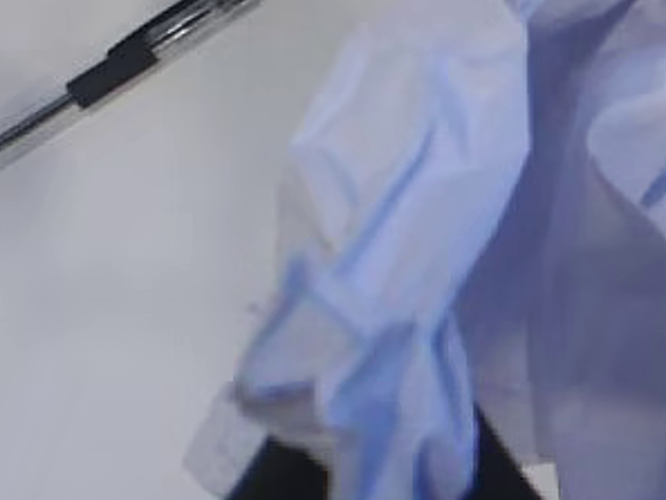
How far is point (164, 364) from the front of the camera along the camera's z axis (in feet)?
1.193

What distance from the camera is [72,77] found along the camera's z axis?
370 mm

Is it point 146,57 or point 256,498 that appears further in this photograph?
point 146,57

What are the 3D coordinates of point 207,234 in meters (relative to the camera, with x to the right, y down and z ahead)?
(-0.041, -0.005, 0.366)

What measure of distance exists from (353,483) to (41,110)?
11.69 inches

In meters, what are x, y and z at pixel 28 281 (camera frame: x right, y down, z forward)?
(-0.099, 0.010, 0.367)

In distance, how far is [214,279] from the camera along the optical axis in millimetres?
365

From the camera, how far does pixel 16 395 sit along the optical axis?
0.365 m

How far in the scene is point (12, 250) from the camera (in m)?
0.367

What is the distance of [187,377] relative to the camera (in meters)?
0.363

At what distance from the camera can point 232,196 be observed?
0.366 metres

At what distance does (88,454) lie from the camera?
14.28 inches

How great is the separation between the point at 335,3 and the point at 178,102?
63 millimetres

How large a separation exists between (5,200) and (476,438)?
11.70 inches

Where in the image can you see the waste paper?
(559,270)

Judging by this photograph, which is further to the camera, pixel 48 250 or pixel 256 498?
pixel 48 250

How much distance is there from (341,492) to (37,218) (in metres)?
0.295

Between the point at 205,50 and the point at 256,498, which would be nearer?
the point at 256,498
